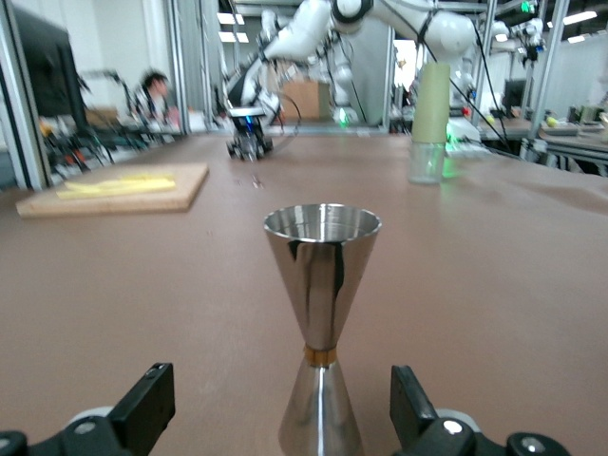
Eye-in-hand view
What's the range from the camera to pixel (290, 429)? Give it in meters. Number only. -> 0.186
Depth to pixel (104, 256), please. Give it in meters. Number only. -> 0.397
Is it pixel (470, 381) or pixel (71, 65) that's closer to the camera? -> pixel (470, 381)
Checking: how far is pixel (394, 293) from my camera right now? Give it in meters. Number only. -> 0.328
Would you say pixel (467, 157) lies more than 1.5 m from where the camera is? -> No
Estimate depth: pixel (69, 401). Give it in meters. Number only. -> 0.206
